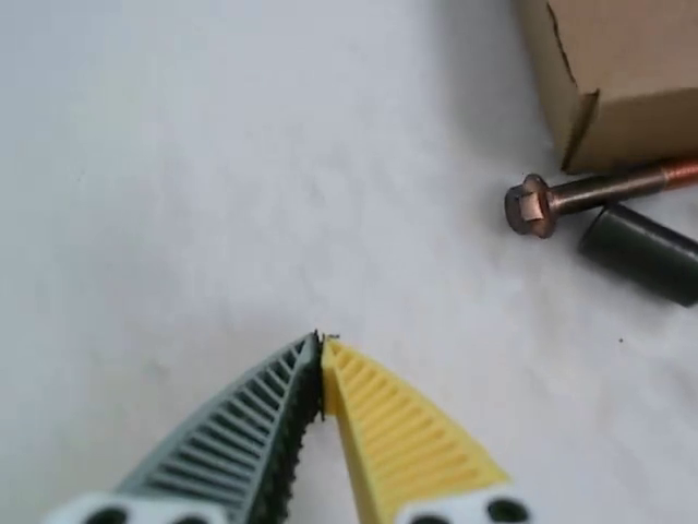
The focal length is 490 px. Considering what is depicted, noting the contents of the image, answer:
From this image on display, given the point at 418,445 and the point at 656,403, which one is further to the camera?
the point at 656,403

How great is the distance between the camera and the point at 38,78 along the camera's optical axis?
230 millimetres

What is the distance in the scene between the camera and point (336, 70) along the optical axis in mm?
202

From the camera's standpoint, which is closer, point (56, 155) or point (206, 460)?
point (206, 460)

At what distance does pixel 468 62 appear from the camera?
19.2cm

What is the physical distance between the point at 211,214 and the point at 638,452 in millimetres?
162

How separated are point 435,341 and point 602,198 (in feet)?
0.231

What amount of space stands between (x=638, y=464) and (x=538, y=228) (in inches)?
2.88

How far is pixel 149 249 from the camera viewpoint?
191 millimetres

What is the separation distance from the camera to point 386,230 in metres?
0.175

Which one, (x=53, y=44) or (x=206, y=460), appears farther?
(x=53, y=44)

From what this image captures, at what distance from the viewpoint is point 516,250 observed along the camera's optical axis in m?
0.164

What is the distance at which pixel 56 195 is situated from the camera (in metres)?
0.207

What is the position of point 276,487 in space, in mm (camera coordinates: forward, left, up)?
(86, 13, -39)

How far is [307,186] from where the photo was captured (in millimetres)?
187

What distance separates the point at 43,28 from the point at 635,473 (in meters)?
0.306

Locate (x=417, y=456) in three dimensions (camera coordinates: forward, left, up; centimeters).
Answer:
(9.1, -1.2, -3.6)

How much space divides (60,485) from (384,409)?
5.21 inches

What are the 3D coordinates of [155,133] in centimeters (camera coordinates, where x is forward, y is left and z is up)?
(20.8, 8.2, 5.4)

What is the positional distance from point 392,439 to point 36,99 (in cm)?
22.8

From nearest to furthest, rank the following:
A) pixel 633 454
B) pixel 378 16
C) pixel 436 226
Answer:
pixel 633 454
pixel 436 226
pixel 378 16

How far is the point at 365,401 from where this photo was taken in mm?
108

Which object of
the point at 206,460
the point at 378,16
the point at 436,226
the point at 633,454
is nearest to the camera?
the point at 206,460
